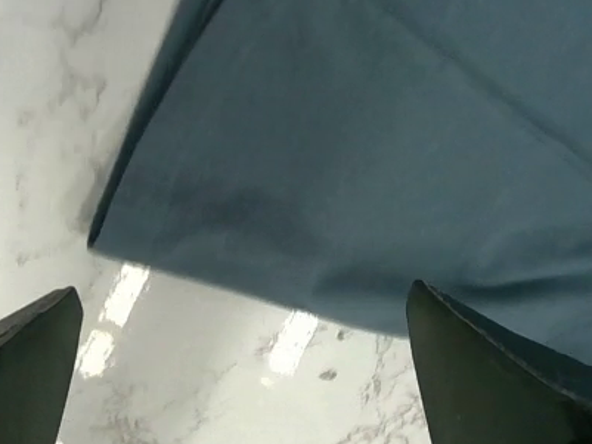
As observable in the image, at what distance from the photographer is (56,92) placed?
8.39 inches

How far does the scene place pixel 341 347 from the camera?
31.9 cm

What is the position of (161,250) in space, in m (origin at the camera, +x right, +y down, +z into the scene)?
(-0.060, 0.012, 0.253)

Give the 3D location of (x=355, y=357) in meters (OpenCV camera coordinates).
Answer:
(0.032, 0.076, 0.326)

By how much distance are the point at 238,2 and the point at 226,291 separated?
130 millimetres

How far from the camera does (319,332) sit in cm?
30.9

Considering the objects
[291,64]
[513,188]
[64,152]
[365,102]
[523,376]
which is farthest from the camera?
[513,188]

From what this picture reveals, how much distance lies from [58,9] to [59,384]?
0.142 m

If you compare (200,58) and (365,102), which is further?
(365,102)

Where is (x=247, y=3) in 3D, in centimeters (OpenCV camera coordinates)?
(-2.0, -8.8, 23.1)

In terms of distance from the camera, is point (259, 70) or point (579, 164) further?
point (579, 164)

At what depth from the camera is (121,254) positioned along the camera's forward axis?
0.247 meters

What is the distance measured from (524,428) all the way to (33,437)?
0.298 feet

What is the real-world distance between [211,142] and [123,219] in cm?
5.0

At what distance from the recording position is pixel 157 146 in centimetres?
23.5

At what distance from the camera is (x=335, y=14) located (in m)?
0.248

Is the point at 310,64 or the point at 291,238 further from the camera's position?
the point at 291,238

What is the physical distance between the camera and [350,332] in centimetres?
31.8

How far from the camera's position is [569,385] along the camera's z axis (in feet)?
0.281

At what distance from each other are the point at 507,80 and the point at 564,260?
0.129 meters

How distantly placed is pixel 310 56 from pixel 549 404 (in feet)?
0.647

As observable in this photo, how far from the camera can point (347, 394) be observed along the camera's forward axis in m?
0.334

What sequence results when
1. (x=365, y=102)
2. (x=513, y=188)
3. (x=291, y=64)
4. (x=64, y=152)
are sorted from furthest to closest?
(x=513, y=188) → (x=365, y=102) → (x=291, y=64) → (x=64, y=152)
